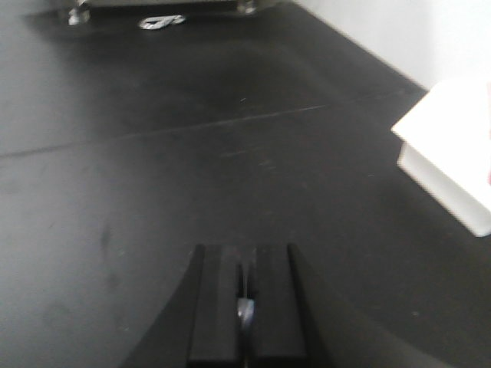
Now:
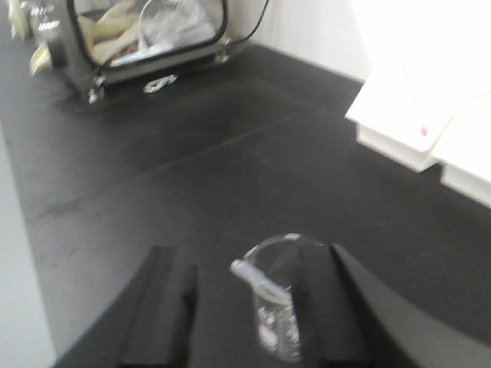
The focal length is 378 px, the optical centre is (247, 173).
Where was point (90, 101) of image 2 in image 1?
[71, 23]
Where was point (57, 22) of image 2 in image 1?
out of view
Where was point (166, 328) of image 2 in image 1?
on the gripper
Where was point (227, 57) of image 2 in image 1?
[253, 8]
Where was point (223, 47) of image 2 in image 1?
out of view
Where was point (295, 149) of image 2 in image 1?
[312, 156]
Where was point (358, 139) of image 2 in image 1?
[400, 163]
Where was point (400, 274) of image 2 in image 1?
out of view
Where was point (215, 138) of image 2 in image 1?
[211, 113]
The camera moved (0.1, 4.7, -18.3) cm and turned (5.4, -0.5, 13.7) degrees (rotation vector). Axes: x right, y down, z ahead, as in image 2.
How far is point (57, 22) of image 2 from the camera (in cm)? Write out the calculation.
Same point in image 1: out of view, so can't triangulate
Estimated depth: about 82.8 cm
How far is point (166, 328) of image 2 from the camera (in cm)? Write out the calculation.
Same point in image 1: it moves with the camera, so can't triangulate
Estimated depth: about 7.9 cm
